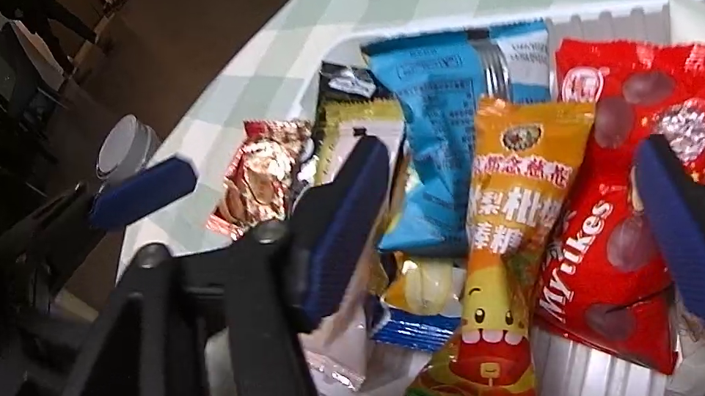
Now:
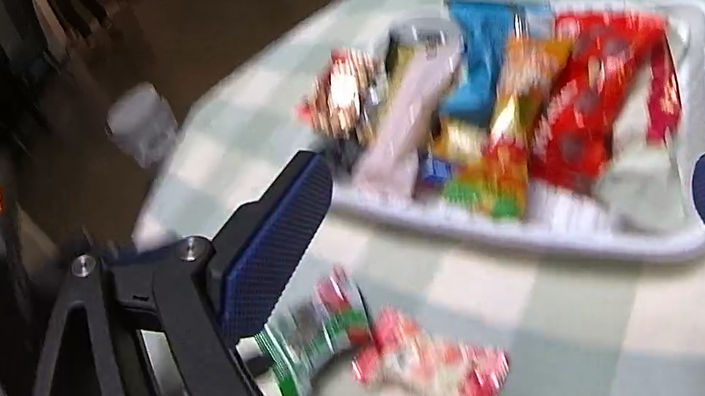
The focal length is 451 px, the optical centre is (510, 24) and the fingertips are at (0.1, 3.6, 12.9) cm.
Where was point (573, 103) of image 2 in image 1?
[605, 242]
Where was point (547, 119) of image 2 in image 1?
[560, 267]
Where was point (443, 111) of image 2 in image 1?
[389, 247]
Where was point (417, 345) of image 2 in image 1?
out of view
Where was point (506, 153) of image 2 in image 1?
[492, 361]
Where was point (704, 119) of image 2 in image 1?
out of view
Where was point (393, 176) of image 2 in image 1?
[330, 351]
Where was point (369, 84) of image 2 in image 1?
[297, 160]
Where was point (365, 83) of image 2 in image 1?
[293, 157]
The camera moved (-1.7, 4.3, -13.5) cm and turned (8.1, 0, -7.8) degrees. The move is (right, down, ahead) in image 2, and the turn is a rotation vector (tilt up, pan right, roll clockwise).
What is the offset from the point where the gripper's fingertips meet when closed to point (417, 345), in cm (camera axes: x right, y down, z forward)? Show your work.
Match in image 1: out of view, so can't triangulate
Depth ≈ 17.9 cm
Right of the camera ≈ -4.7 cm
Down from the camera ≈ 16.0 cm
Offset = (right, down, depth) − fingertips = (-4.7, 16.0, 17.9) − (0.1, 3.6, 12.9) = (-4.8, 12.4, 5.0) cm
Between the fingers? no
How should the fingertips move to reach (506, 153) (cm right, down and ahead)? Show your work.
Match in image 1: (492, 361)
Lens distortion: too large to triangulate
Depth ≈ 22.2 cm
Right of the camera ≈ -0.2 cm
Down from the camera ≈ 6.5 cm
Offset = (right, down, depth) − fingertips = (-0.2, 6.5, 22.2) − (0.1, 3.6, 12.9) = (-0.3, 2.9, 9.3) cm
Between the fingers? no
